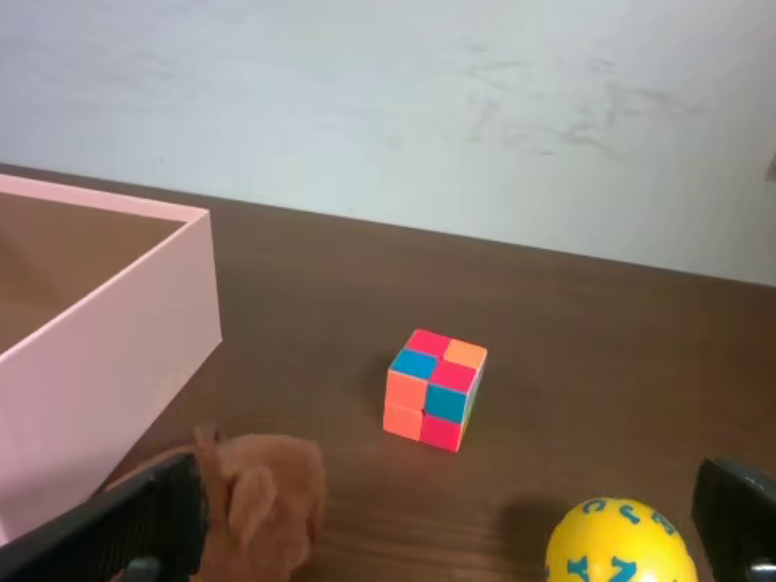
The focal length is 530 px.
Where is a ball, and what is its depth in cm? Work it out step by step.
Location: (616, 542)
Edges: (550, 539), (683, 539)
Span in the image = 683 - 550 = 133 px
Actual span ~ 5.7 cm
Distance from the camera = focal length * actual span / span in the image = 530 * 5.7 / 133 = 22.7 cm
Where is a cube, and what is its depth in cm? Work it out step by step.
Location: (437, 366)
Edges: (415, 440), (446, 336)
Span in the image = sqrt((446 - 415)**2 + (440 - 336)**2) = 109 px
Actual span ~ 6.8 cm
Distance from the camera = focal length * actual span / span in the image = 530 * 6.8 / 109 = 33.1 cm
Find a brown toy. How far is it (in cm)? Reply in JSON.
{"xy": [261, 469], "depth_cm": 22.0}
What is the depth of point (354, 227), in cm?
60.0
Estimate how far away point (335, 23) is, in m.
0.522
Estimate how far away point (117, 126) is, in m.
0.585
